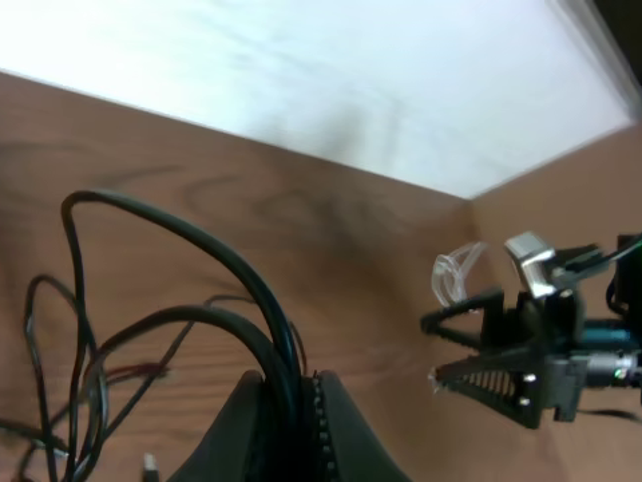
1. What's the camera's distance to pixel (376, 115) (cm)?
62.1 centimeters
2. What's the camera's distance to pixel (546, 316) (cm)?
34.3 centimeters
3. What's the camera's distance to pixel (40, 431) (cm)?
30.2 centimeters
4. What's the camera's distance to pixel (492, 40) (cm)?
53.1 centimeters
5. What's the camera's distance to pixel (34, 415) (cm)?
30.2 centimeters
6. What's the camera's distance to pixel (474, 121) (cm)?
71.6 centimeters
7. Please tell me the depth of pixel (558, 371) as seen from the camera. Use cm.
31.2 centimeters
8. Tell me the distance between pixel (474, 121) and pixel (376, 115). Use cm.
19.3 centimeters
